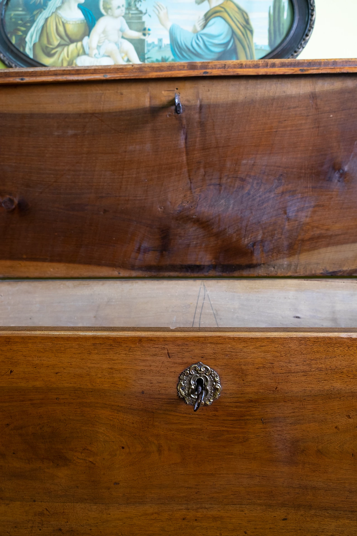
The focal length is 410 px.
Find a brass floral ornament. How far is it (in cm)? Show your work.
Pixel: (199, 385)
Edges: (194, 410), (203, 363)
Apparent span = sqrt((203 - 194)^2 + (410 - 363)^2) = 48 px
Actual span: about 5.8 cm
Depth = focal length * actual span / apparent span = 410 * 5.8 / 48 = 49.5 cm
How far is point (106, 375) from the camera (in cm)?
50.6
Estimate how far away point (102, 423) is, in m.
0.52
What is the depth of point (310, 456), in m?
0.51
